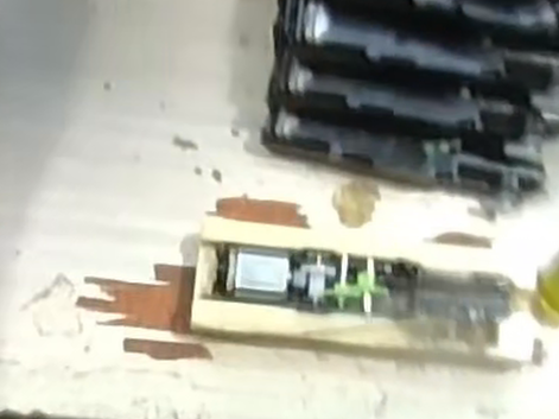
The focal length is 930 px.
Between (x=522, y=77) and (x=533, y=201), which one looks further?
(x=533, y=201)

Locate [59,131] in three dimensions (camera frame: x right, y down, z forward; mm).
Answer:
(-90, -32, 401)

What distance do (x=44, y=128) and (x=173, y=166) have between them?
0.054 metres

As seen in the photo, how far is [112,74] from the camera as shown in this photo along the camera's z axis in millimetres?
409

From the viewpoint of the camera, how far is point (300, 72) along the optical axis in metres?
0.375

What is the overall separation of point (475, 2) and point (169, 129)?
13.9 cm

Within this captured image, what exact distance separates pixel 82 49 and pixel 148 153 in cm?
5.2

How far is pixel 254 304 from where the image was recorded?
1.211 feet

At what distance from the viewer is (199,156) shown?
1.327ft

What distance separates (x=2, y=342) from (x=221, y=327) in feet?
0.289

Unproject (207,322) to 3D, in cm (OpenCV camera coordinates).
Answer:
(-2.8, 4.5, 36.9)

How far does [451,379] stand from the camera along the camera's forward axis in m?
0.388

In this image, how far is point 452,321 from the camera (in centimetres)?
37.7

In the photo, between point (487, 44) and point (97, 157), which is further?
point (97, 157)

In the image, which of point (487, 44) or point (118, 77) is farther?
point (118, 77)

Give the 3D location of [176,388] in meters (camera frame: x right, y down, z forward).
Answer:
(-0.042, 0.073, 0.381)

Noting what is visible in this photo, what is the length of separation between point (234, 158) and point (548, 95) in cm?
13.4

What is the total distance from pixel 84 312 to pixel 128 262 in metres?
0.027

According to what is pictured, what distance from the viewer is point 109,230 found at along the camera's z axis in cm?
39.4

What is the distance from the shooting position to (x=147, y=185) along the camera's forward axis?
1.311 ft

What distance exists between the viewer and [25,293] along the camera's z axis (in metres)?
0.386
